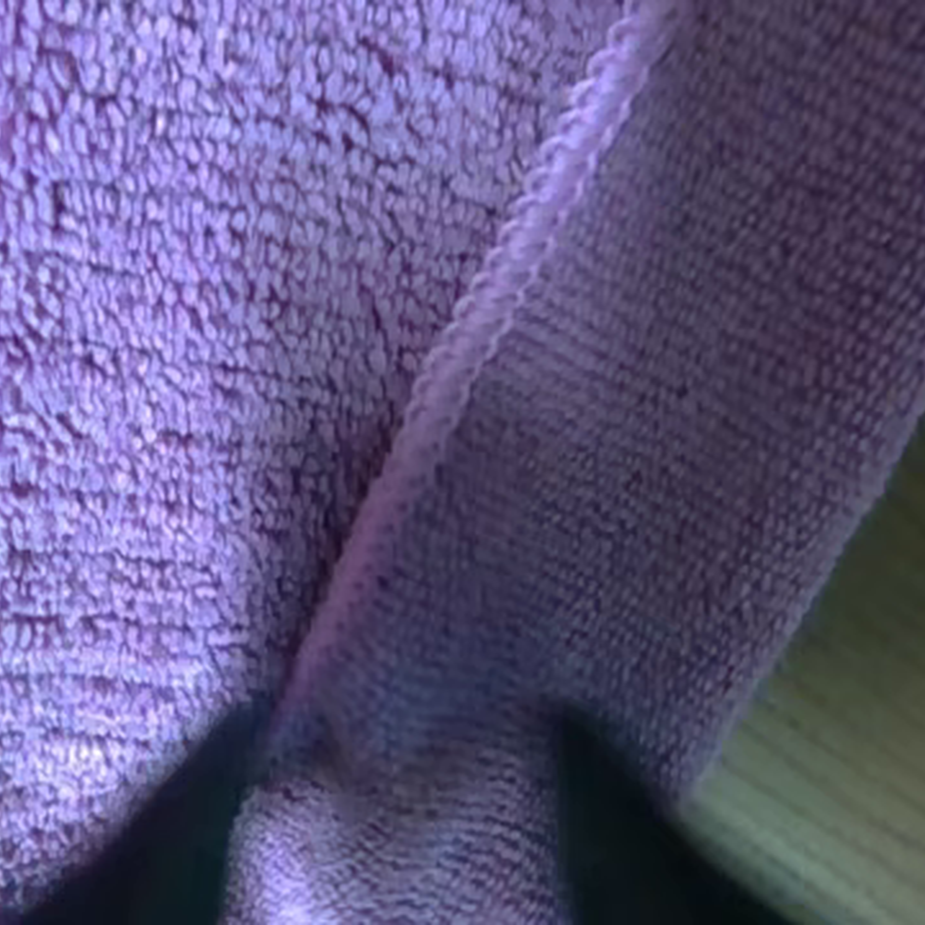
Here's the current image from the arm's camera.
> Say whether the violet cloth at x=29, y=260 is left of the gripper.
Yes.
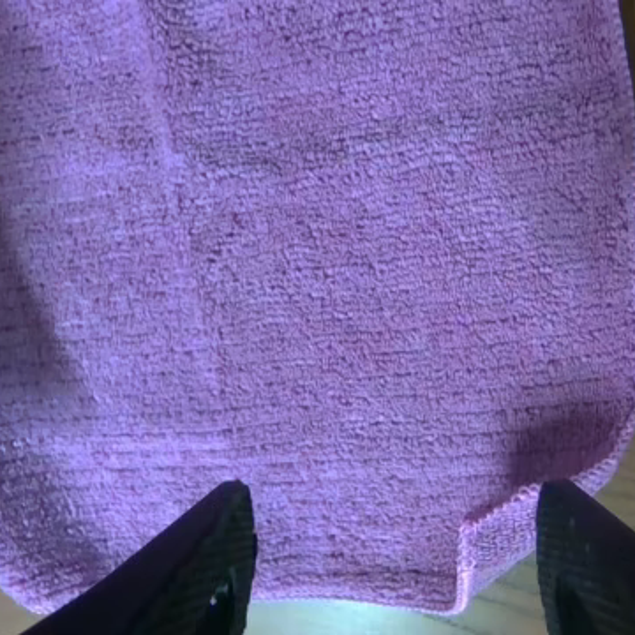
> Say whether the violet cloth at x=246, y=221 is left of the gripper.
Yes.
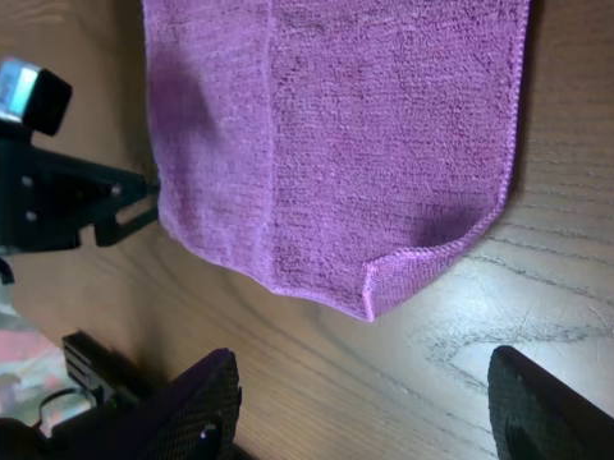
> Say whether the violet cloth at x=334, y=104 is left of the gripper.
Yes.
